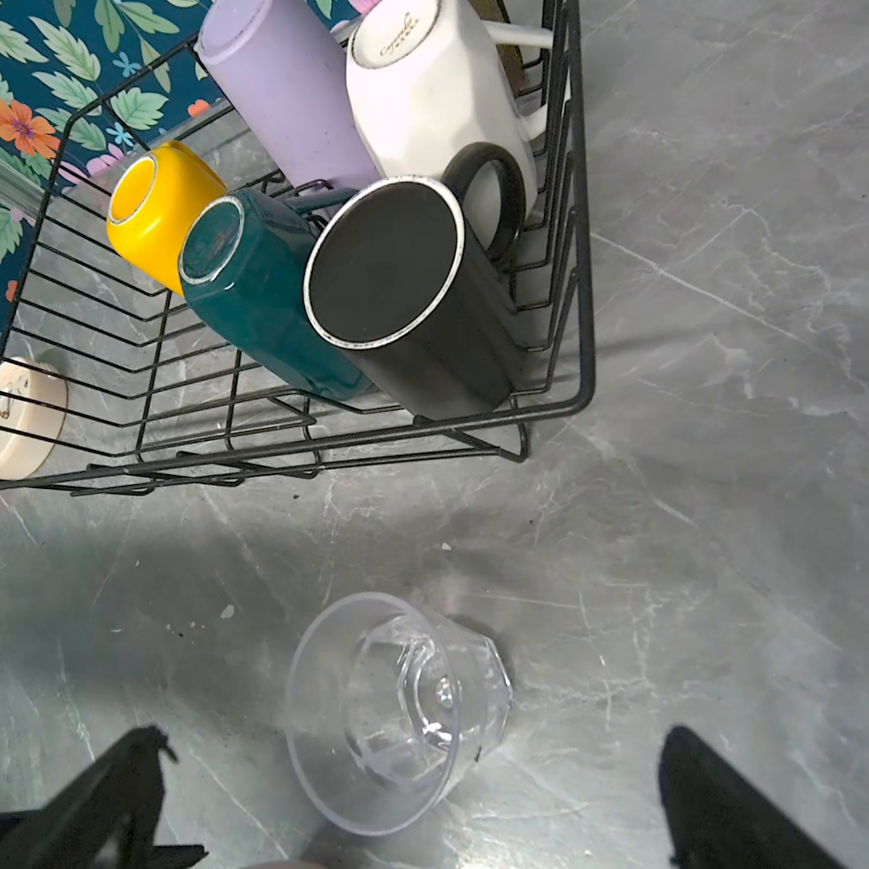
To get to the white mug at pixel column 429, row 89, must the lilac tumbler move right or left in the picture?
right
Is the white mug at pixel column 429, row 89 positioned on the right or on the left of the yellow mug at pixel column 168, row 187, as seen in the image?
right
Against the yellow mug at pixel column 168, row 187 as a reference, what is the depth of the white mug at pixel column 429, row 89 relative to the camera? Answer farther or closer.
closer
The black mug at pixel column 407, row 298 is where the yellow mug at pixel column 168, row 187 has to end up. Which way does it move, left or right?
right
